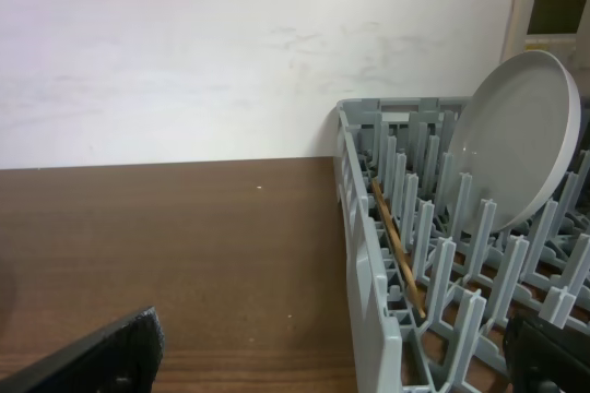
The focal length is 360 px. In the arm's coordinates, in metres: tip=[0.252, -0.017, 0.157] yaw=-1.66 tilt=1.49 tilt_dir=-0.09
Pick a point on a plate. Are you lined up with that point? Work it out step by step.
Plate: at (519, 123)
Spot straight below the gripper: below the picture
Offset right in the picture ≈ 0.190 m
Offset up in the picture ≈ 0.279 m
Picture right, in the arm's axes = (cos(yaw), sin(yaw)) = (cos(-1.66), sin(-1.66)) = (-0.089, -0.996)
Picture up, in the arm's axes = (-sin(yaw), cos(yaw)) = (0.996, -0.089)
Move = offset right × picture right + offset up × picture up = 0.190 × (-0.089, -0.996) + 0.279 × (0.996, -0.089) = (0.261, -0.214) m
New position = tip + move = (0.252, -0.017) + (0.261, -0.214) = (0.513, -0.231) m
Length of the move = √(0.261² + (-0.214)²) = 0.338 m
Lined up (within 0.02 m)? 0.338 ≥ 0.02, so no
